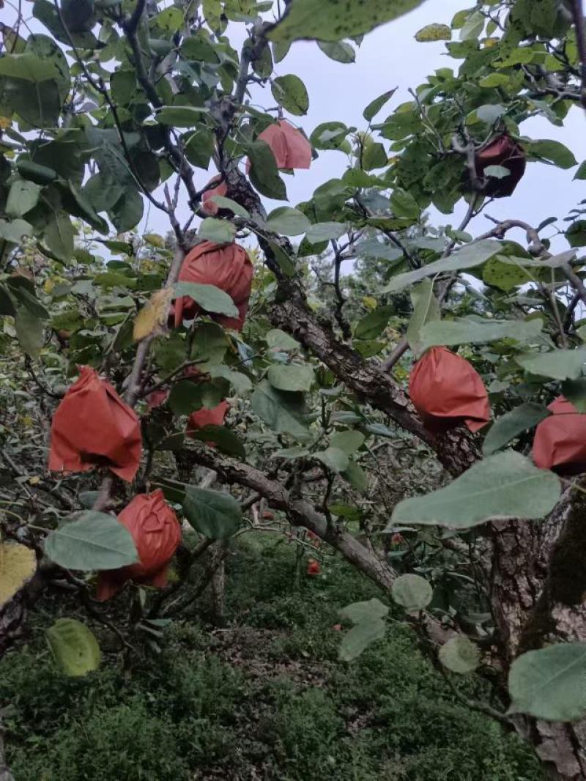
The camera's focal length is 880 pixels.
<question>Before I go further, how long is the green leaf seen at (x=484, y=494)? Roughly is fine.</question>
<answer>13 centimeters</answer>
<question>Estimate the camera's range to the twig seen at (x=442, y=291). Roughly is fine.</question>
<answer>137 centimeters</answer>
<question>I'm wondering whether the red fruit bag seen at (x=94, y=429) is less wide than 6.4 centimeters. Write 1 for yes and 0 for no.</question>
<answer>0</answer>
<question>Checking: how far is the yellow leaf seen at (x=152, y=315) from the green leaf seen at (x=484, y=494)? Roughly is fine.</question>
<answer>53 centimeters</answer>
